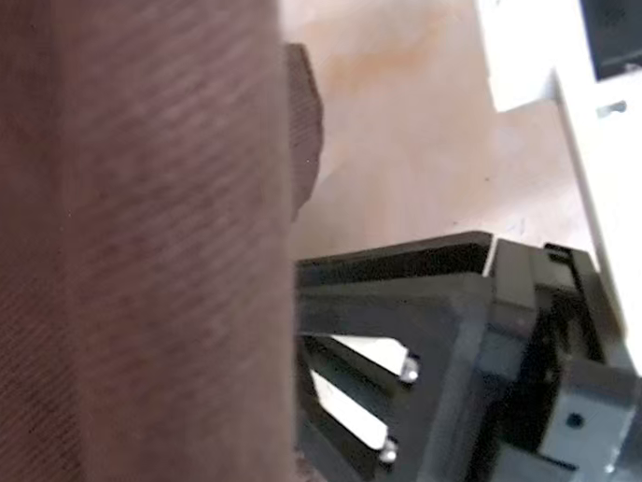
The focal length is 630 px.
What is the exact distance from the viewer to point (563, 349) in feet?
0.480

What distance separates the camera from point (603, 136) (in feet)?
0.500

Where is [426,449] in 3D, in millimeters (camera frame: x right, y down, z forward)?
(23, 46, 152)

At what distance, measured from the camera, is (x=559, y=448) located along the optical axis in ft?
0.446

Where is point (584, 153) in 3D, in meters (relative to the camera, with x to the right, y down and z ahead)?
(0.056, -0.017, 0.153)

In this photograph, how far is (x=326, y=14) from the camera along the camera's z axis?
0.745 ft

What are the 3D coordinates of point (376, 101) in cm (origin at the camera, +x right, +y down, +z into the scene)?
(1.8, -4.8, 24.4)

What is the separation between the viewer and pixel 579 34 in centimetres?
14.9

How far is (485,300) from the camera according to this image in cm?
15.1

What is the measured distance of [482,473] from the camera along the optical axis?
14.7 cm

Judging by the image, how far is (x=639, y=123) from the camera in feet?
0.503

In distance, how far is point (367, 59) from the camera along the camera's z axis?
0.784 ft
